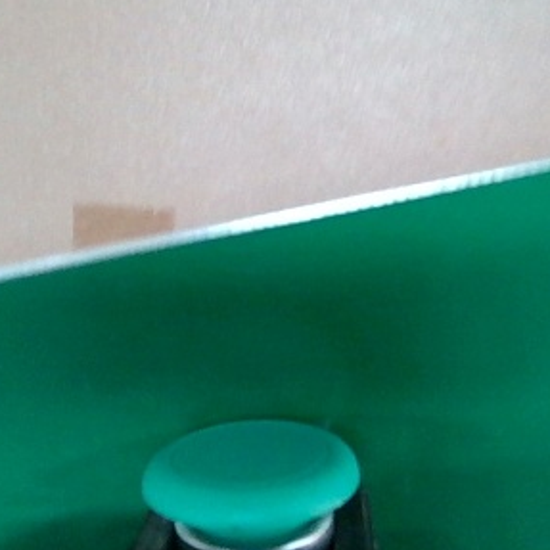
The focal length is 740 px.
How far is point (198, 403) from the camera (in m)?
0.15
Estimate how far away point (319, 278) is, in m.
0.15
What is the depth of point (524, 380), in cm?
14.7
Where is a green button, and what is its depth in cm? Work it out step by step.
Position in the image: (248, 481)
Endpoints: (142, 484), (357, 484)
Apparent span = 357 − 142 = 215 px
Physical span ≈ 3.9 cm
Distance = focal length × physical span ÷ apparent span = 740 × 3.9 ÷ 215 = 13.4 cm
